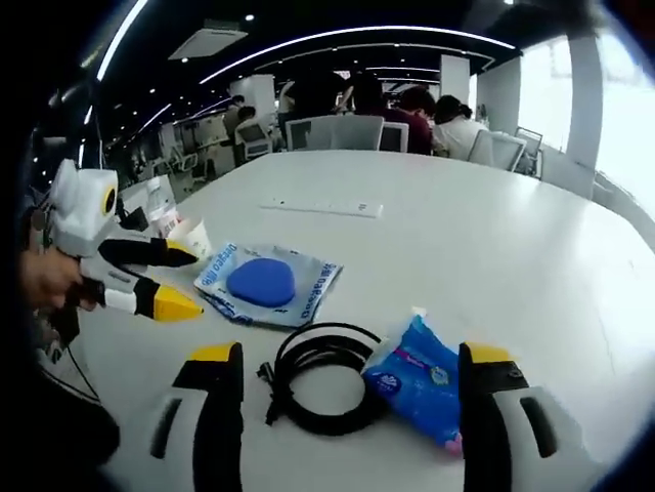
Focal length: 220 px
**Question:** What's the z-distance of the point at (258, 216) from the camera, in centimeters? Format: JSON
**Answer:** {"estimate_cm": 47.9}

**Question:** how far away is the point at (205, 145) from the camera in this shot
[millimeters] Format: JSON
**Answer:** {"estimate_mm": 3768}

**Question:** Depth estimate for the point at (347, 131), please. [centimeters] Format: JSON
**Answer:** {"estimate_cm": 105.9}

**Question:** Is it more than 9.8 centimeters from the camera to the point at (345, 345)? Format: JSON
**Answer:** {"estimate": true}

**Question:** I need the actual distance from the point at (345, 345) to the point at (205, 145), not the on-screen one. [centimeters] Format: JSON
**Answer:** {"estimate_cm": 540.1}

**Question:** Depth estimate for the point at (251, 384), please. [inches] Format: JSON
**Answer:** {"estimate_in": 7.2}

